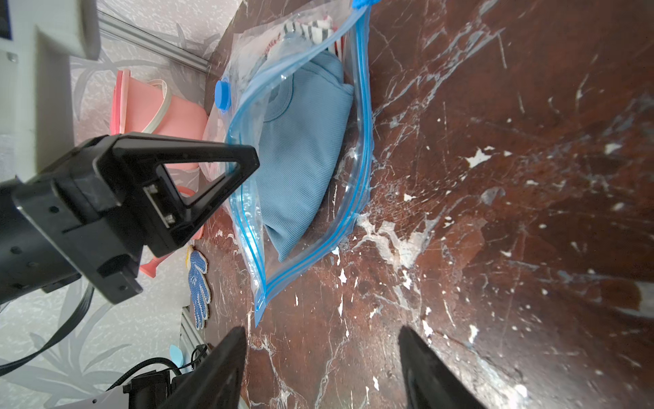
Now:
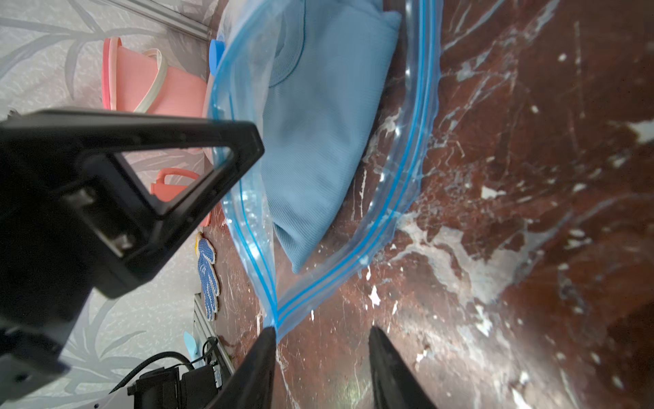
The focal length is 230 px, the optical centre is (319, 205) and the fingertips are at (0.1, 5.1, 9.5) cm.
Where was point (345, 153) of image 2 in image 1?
[321, 172]
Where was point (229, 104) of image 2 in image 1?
[238, 134]
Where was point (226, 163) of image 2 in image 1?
[234, 172]
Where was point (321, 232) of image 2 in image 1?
[302, 229]
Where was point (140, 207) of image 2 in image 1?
[177, 198]
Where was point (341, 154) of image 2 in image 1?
[318, 172]
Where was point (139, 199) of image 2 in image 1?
[176, 193]
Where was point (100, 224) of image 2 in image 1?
[159, 206]
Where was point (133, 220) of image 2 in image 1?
[175, 206]
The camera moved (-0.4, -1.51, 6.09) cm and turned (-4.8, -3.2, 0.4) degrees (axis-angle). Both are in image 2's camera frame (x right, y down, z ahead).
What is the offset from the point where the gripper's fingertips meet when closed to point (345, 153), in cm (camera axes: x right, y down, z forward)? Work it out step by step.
In image 1: (321, 172)
Lens distortion: small
Corrected for the turn = (321, 172) rotated by (4.8, 3.2, -0.4) degrees = (334, 152)
Disparity in x = 334 - 345 = -11 px
Pixels from centre = 334 - 319 = 15 px
Depth = (focal length * move right - pixels from centre * move ahead) / disparity = (230 * (-0.4) - 15 * 6.09) / (-11) = (-92 - 91.35) / (-11) = -183.35 / (-11) = 16.7 cm
Right of the camera ~ 1.9 cm
Down from the camera ~ -3.5 cm
From the fingertips = (right, down, depth) - fingertips = (1.9, -3.5, 16.7) - (0.1, 5.1, 9.5) = (1.8, -8.6, 7.2) cm
Between the fingers? no
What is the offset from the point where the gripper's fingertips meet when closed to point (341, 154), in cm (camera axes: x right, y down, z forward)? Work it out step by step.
In image 1: (318, 172)
Lens distortion: small
Corrected for the turn = (318, 172) rotated by (4.8, 3.2, -0.4) degrees = (331, 152)
Disparity in x = 331 - 341 = -10 px
Pixels from centre = 331 - 319 = 12 px
Depth = (focal length * move right - pixels from centre * move ahead) / disparity = (230 * (-0.4) - 12 * 6.09) / (-10) = (-92 - 73.08) / (-10) = -165.08 / (-10) = 16.5 cm
Right of the camera ~ 1.6 cm
Down from the camera ~ -3.4 cm
From the fingertips = (right, down, depth) - fingertips = (1.6, -3.4, 16.5) - (0.1, 5.1, 9.5) = (1.5, -8.5, 7.0) cm
Between the fingers? no
